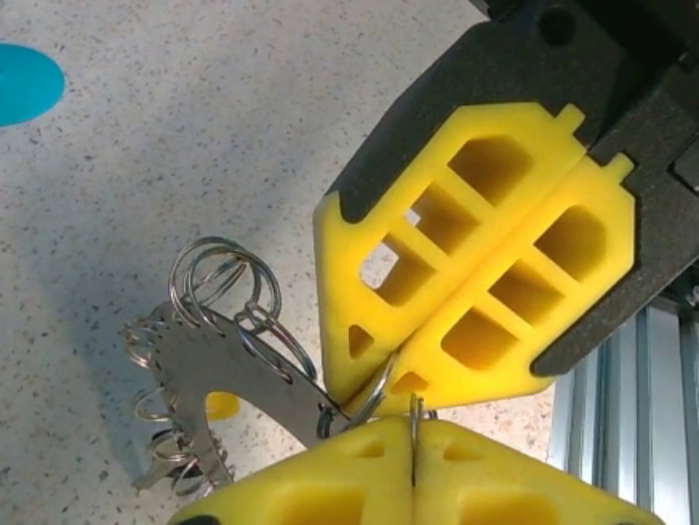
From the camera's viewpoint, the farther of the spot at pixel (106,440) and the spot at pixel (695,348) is the spot at pixel (695,348).
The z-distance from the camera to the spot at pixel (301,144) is 40.2 cm.
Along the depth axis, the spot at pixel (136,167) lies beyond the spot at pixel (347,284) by 26.4 cm.
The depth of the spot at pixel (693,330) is 37.0 cm.
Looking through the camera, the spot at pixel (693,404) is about 33.8 cm away.
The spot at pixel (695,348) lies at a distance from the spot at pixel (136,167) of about 34.8 cm.
